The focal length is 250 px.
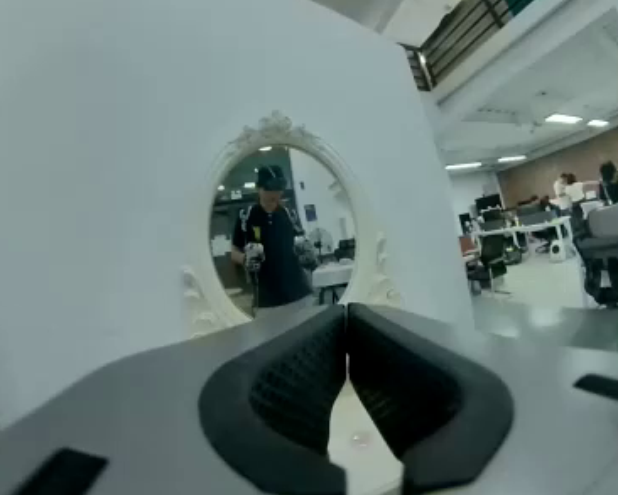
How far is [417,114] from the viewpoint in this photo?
3.206 ft

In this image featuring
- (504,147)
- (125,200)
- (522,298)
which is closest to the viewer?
(125,200)

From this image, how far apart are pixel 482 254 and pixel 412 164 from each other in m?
3.811

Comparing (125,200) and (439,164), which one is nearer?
(125,200)

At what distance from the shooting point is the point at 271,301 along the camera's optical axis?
0.826m

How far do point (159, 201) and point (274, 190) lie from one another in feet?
1.161

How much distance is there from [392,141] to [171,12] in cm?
105.1

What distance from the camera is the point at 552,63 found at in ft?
5.718

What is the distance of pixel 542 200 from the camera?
4.229 meters

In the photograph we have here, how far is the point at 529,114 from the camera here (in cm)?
309.0

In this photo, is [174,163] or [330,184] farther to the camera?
[330,184]

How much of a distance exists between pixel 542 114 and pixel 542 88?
1.057 m

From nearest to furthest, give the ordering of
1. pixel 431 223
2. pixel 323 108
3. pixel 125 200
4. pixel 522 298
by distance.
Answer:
pixel 125 200 → pixel 323 108 → pixel 431 223 → pixel 522 298

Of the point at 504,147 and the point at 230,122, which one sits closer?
the point at 230,122

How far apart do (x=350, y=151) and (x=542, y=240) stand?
21.004 ft

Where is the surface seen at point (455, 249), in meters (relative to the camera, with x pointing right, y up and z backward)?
(0.612, -0.030, -0.991)

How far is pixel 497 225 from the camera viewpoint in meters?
4.706

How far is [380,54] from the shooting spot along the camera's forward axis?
0.941 metres

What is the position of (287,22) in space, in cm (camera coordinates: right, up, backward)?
(-12.1, 92.9, -81.4)

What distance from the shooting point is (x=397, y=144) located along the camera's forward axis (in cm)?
92.8

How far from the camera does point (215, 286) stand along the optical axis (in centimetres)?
73.0

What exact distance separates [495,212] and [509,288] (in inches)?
74.02

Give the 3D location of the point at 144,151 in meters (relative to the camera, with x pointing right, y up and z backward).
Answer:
(-0.516, 0.267, -0.691)
